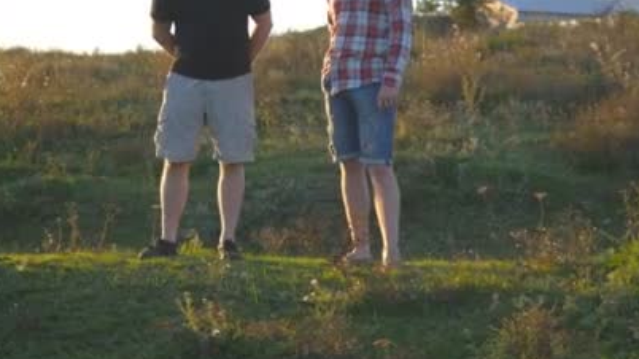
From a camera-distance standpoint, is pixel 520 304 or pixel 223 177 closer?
pixel 520 304

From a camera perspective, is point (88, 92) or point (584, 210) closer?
point (584, 210)

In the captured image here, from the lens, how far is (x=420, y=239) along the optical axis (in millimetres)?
10230

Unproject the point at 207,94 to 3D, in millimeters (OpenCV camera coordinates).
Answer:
(-619, -471, 7176)

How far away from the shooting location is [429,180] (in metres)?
11.1

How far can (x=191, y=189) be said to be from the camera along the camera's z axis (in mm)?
11329

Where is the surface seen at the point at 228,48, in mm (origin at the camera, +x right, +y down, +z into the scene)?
(-505, -725, 7169)

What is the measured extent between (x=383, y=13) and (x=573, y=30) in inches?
516

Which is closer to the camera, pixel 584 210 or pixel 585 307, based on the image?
pixel 585 307

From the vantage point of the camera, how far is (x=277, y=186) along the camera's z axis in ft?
36.3

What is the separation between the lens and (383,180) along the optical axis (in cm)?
670

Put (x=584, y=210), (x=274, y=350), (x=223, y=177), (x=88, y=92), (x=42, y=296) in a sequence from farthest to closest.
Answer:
(x=88, y=92), (x=584, y=210), (x=223, y=177), (x=42, y=296), (x=274, y=350)

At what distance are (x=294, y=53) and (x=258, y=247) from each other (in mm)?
9124

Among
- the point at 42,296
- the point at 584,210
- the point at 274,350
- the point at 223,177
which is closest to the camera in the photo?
the point at 274,350

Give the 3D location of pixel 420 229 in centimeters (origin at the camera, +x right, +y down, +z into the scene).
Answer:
(82, 41, 1046)

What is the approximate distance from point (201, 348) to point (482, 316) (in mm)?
1291

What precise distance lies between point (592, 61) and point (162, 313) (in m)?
11.3

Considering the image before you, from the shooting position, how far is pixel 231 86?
719 centimetres

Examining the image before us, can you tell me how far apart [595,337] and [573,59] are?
37.8 feet

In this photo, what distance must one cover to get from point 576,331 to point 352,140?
1994 millimetres

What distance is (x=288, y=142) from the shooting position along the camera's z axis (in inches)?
508

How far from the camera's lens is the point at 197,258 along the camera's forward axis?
709 cm

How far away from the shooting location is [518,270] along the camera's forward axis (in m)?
6.43
